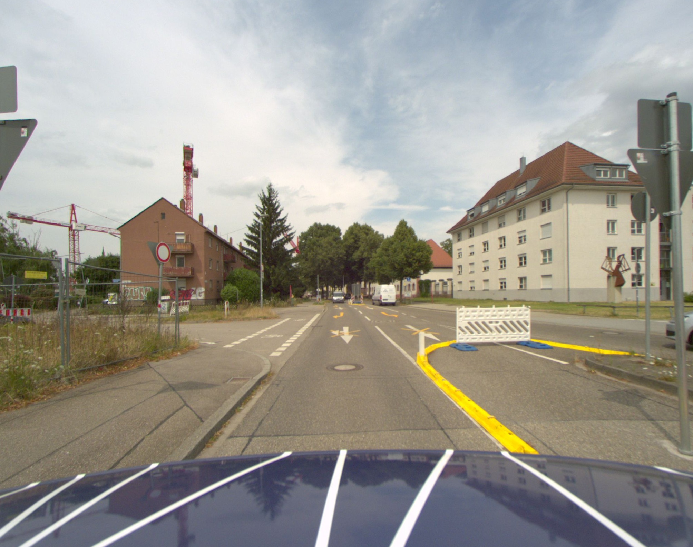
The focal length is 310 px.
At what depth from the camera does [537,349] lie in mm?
8091

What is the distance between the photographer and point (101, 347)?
5699mm

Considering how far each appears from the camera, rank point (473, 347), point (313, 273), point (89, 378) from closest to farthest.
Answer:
point (89, 378) → point (473, 347) → point (313, 273)

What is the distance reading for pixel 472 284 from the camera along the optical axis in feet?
158

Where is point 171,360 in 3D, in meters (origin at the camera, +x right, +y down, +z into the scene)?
(-4.18, 2.09, 7.37)

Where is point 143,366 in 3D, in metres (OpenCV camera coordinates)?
(-4.30, 1.97, 6.49)

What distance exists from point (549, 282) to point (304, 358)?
3371 cm

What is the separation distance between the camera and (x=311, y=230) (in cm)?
7279

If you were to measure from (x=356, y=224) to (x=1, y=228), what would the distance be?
58.2m

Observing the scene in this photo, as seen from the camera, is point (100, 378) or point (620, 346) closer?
point (100, 378)

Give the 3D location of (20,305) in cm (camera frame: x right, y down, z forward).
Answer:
(-3285, 321, 3130)

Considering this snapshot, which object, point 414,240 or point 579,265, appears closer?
point 579,265

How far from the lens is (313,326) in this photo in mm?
15933

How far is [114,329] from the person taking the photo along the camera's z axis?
6251mm

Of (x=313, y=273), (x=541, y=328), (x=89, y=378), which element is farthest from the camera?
(x=313, y=273)

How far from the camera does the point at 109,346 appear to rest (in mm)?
5884

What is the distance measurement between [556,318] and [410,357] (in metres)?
14.9

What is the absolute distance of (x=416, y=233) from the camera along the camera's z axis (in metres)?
43.1

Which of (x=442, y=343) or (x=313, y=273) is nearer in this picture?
(x=442, y=343)

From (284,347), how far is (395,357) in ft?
12.6

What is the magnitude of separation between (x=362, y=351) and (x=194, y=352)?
4.76m

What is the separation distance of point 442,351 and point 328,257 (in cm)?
5221

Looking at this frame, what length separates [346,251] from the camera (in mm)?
62236
